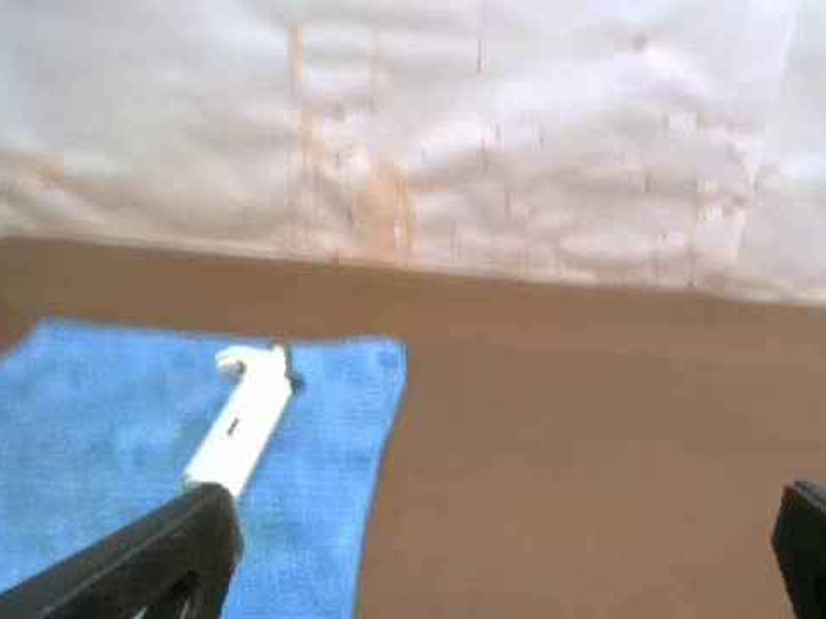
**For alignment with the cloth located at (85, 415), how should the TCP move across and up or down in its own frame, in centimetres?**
28.1 cm to the left and 14.9 cm down.

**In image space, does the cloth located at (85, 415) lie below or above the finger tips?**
Above.

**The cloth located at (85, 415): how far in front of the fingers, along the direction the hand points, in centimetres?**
20.6 cm.

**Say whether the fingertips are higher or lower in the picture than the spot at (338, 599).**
Higher.

